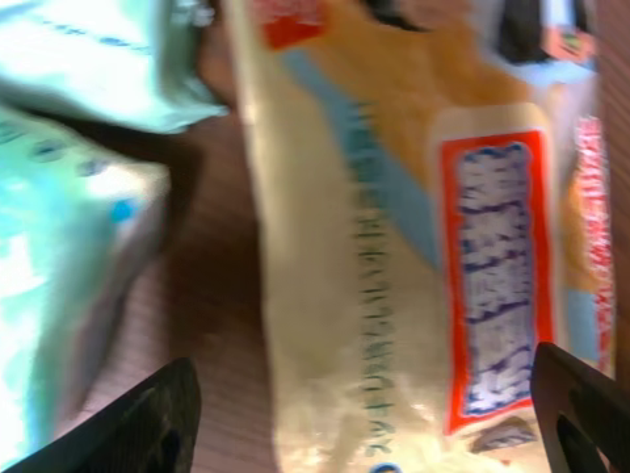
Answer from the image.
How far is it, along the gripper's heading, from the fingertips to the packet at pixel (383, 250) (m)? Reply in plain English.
The approach-axis offset between the TCP and the packet at pixel (383, 250) is 0.021 metres.
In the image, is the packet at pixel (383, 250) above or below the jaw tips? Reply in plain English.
In the image, the packet at pixel (383, 250) is above the jaw tips.
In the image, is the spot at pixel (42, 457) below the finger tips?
Yes.
